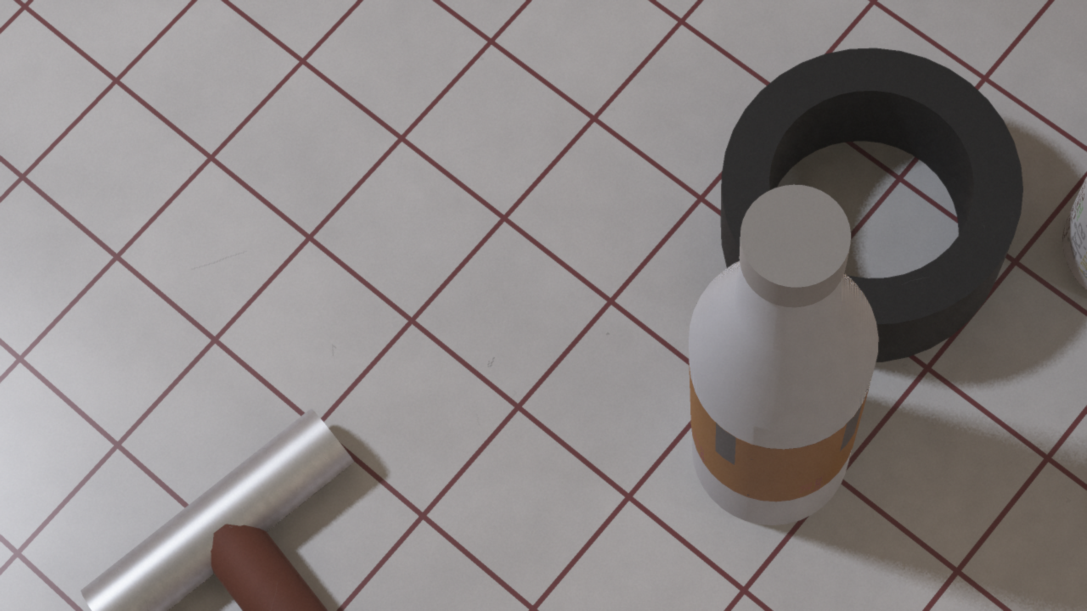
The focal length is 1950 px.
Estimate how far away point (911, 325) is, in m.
0.718
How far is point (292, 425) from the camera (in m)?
0.746
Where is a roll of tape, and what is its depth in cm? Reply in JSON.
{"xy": [909, 123], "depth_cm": 75.9}
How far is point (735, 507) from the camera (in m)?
0.727
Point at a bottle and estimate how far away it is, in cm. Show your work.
Position in the image: (780, 361)
Endpoints: (689, 355), (876, 355)
Span in the image = 876 − 689 = 187 px
True span ≈ 5.9 cm
Depth = focal length × true span / span in the image = 1950 × 5.9 / 187 = 61.5 cm
